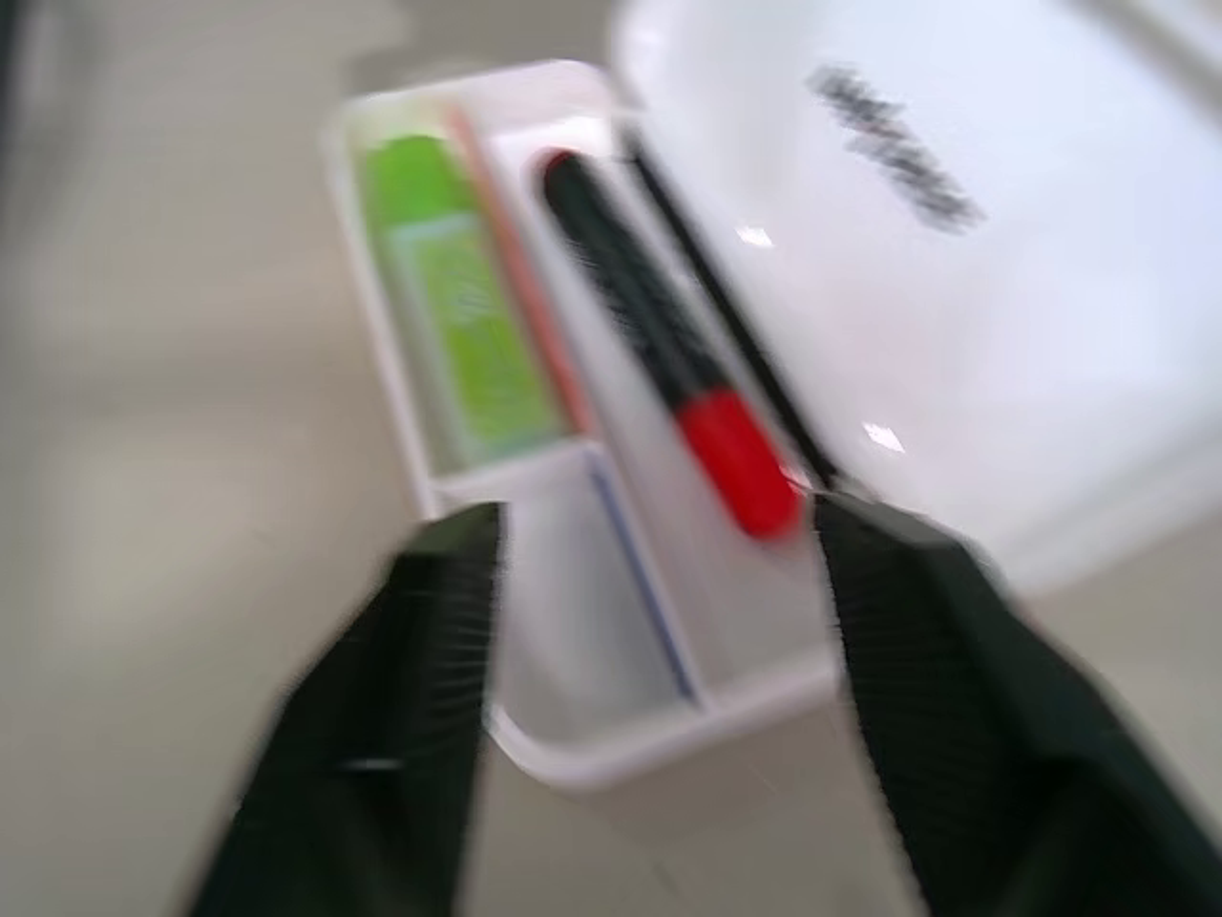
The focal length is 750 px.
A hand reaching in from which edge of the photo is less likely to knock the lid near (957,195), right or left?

Left

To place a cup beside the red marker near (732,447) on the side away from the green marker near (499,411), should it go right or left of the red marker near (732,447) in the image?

Right

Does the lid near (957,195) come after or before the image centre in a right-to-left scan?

Before

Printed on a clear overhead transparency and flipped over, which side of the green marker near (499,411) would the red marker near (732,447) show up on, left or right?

Left

